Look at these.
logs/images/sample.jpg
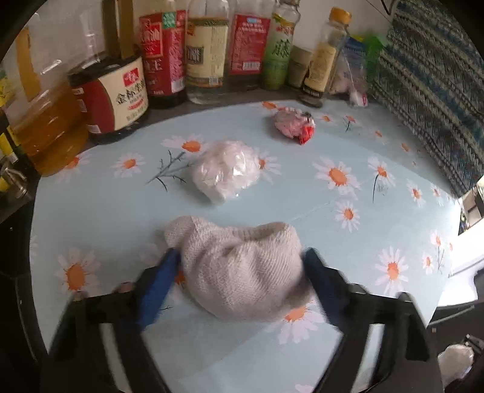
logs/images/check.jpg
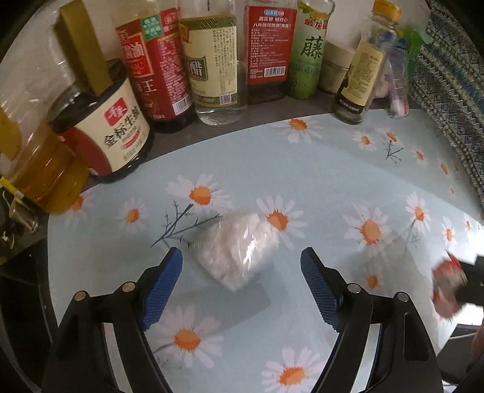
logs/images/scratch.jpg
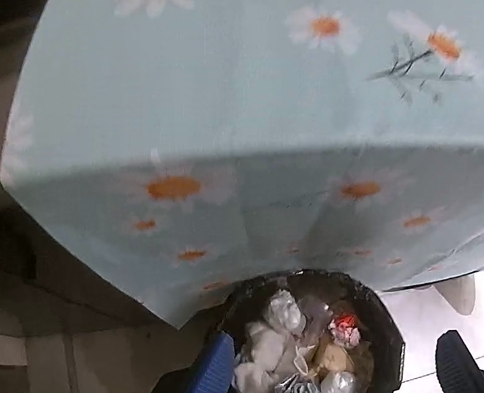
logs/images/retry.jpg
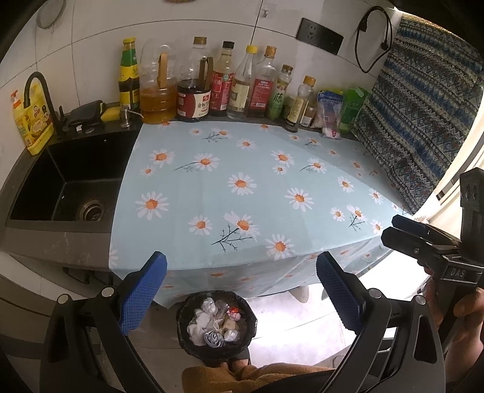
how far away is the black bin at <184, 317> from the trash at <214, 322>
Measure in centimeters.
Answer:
10.5 cm.
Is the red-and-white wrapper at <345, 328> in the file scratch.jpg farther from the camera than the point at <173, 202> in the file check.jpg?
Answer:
Yes.
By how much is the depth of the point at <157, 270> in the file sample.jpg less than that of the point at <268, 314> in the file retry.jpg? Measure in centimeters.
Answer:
90.1 cm.
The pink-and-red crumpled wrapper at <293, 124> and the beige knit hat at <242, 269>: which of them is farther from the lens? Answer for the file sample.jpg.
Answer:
The pink-and-red crumpled wrapper.
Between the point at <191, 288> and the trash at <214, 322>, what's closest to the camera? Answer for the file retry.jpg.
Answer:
The point at <191, 288>.
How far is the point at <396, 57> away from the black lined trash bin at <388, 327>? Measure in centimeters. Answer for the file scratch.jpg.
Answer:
36.3 cm.
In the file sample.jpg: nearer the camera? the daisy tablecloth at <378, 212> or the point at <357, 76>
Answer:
The daisy tablecloth at <378, 212>.
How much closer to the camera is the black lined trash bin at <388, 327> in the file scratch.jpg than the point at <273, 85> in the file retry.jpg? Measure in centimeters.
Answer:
7.7 cm.
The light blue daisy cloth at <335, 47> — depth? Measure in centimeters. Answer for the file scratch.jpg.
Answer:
18.2 cm.
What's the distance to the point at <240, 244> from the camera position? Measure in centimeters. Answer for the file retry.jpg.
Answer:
30.7 cm.
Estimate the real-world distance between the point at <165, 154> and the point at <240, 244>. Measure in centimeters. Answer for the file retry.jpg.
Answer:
27.0 cm.
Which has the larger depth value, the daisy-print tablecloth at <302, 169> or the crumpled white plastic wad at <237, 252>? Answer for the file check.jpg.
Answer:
The daisy-print tablecloth.
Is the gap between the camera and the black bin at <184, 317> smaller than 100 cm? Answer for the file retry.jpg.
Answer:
Yes.
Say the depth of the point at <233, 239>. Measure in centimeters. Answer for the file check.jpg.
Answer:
11.6 cm.
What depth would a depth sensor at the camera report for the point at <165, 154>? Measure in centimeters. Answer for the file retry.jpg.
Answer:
40.0 cm.
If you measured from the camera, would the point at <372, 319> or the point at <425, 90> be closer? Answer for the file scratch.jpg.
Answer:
The point at <425, 90>.
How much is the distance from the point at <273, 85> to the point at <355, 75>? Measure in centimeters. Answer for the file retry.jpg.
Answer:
37.0 cm.
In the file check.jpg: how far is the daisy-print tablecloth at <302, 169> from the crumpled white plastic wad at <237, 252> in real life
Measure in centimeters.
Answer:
11.9 cm.
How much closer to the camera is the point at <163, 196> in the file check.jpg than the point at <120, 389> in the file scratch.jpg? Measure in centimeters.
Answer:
67.4 cm.
